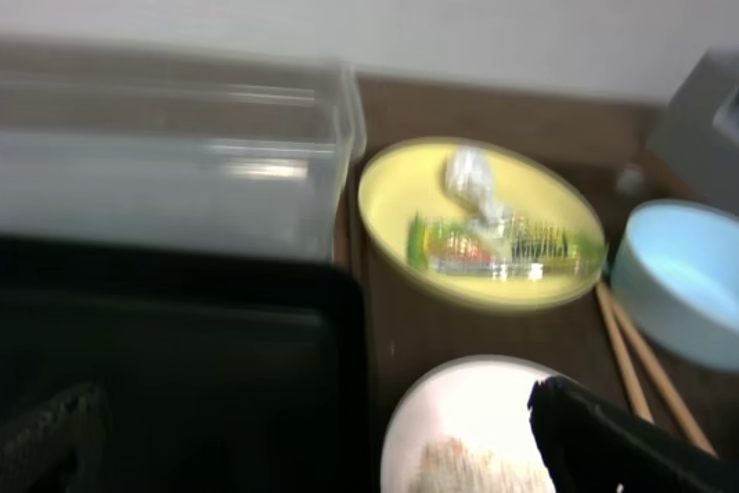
What horizontal direction, left or right, takes the black tray at [213, 341] to the bowl at [684, 270] in this picture? Right.
Does forward motion of 0.087 m put the gripper's fingertips on the near side of the point level with the black tray at [213, 341]? Write 1 for yes and 0 for no. 1
Would advancing the gripper 0.4 m along its pointing direction leave the fingertips short of the point level with the bowl at [684, 270]? Write 1 for yes and 0 for no. 0
